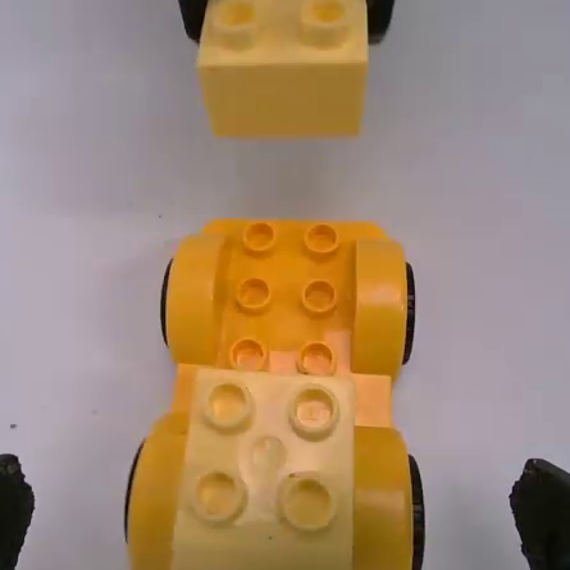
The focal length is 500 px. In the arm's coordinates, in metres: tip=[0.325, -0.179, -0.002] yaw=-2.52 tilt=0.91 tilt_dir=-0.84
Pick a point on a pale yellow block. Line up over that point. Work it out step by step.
Pale yellow block: pixel (265, 556)
Going straight down, the gripper lands at: (269, 486)
Error right in the image ≈ 0.000 m
Error up in the image ≈ -0.011 m
Image right, in the arm's axes = (cos(yaw), sin(yaw)) = (cos(-2.52), sin(-2.52)) = (-0.813, -0.582)
Image up, in the arm's axes = (-sin(yaw), cos(yaw)) = (0.582, -0.813)
Move = error right * image right + error up * image up = 0.000 * (-0.813, -0.582) + (-0.011) * (0.582, -0.813) = (-0.006, 0.009) m
Goal = tip + move = (0.325, -0.179) + (-0.006, 0.009) = (0.319, -0.170) m
Distance to move = sqrt((-0.006)^2 + 0.009^2) = 0.011 m
Lined up before moving (within 0.02 m)? 0.011 < 0.02, so yes
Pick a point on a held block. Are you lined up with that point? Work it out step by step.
Held block: pixel (283, 96)
Going straight down, the gripper lands at: (269, 486)
Error right in the image ≈ 0.007 m
Error up in the image ≈ 0.069 m
Image right, in the arm's axes = (cos(yaw), sin(yaw)) = (cos(-2.52), sin(-2.52)) = (-0.813, -0.582)
Image up, in the arm's axes = (-sin(yaw), cos(yaw)) = (0.582, -0.813)
Move = error right * image right + error up * image up = 0.007 * (-0.813, -0.582) + 0.069 * (0.582, -0.813) = (0.034, -0.060) m
Goal = tip + move = (0.325, -0.179) + (0.034, -0.060) = (0.359, -0.239) m
Distance to move = sqrt(0.034^2 + (-0.060)^2) = 0.069 m
Lined up (within 0.02 m)? 0.069 >= 0.02, so no
